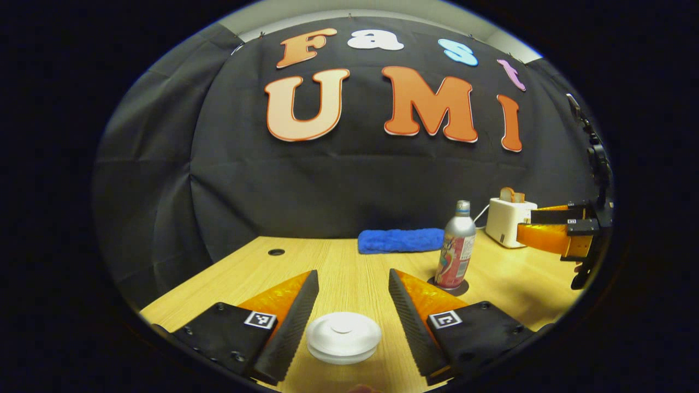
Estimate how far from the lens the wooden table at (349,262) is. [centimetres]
46.2 cm
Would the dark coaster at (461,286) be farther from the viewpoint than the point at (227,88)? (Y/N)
N
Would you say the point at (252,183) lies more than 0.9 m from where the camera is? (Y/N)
N
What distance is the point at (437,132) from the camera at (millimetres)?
510 mm
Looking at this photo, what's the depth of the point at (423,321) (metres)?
0.064 m
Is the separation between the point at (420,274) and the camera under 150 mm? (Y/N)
N
